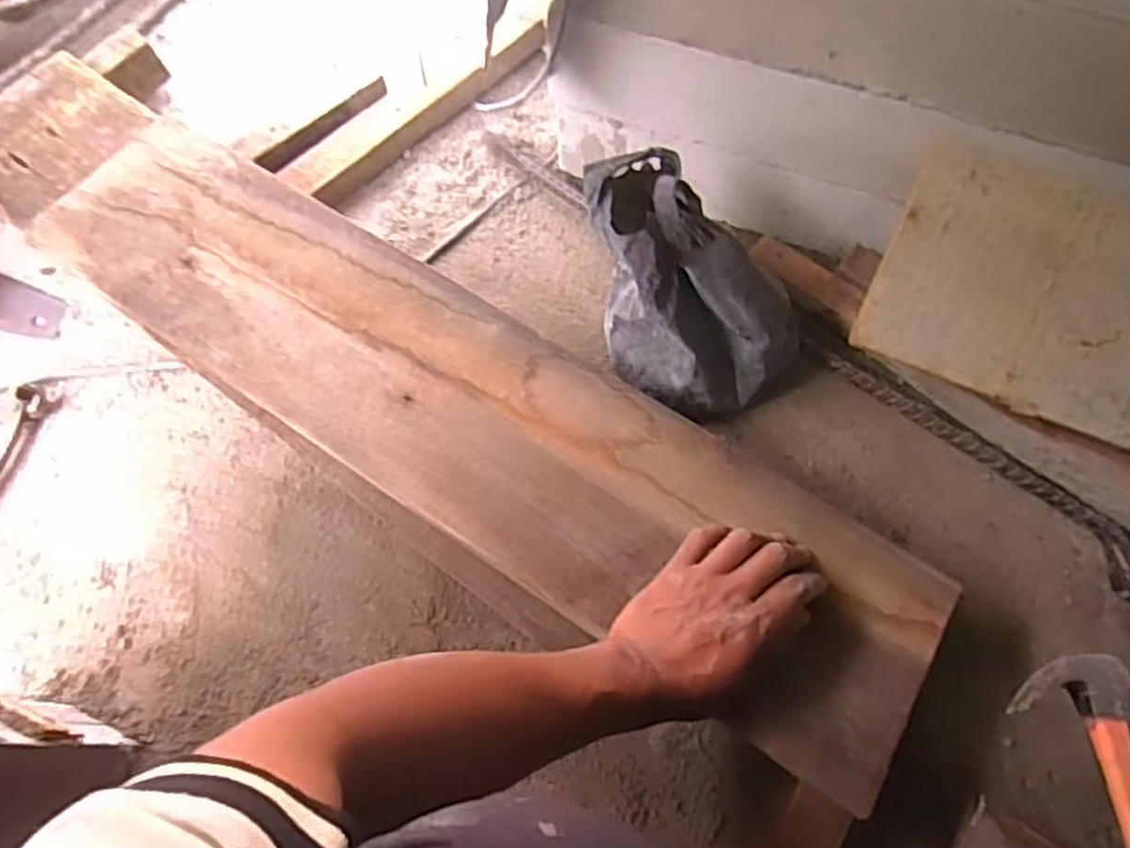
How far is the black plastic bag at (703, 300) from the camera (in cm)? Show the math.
Edges: (654, 146), (722, 416)
Real size ≈ 24.2 cm
Size in the image = √((722 - 654)² + (416 - 146)²) = 278 px
Focal length ≈ 710 px
Distance = focal length × real size / size in the image = 710 × 24.2 / 278 = 61.8 cm
